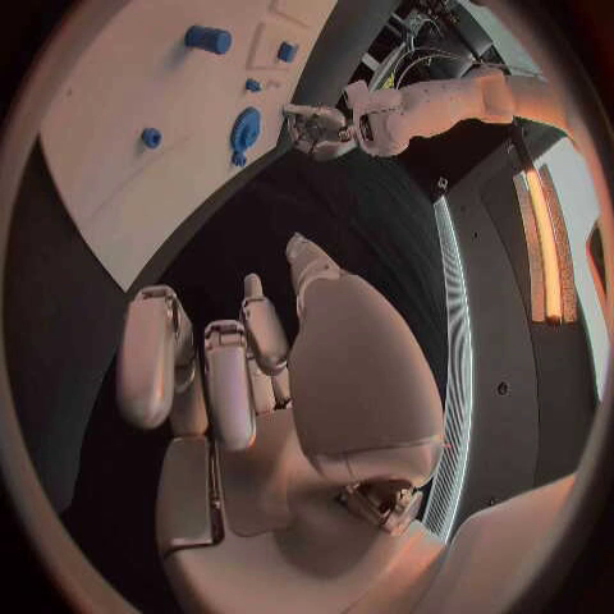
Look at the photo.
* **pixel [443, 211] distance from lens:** 5.9 feet
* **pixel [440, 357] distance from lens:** 3.6 feet
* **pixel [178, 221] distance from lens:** 0.7 feet
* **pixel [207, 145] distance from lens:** 0.6 feet
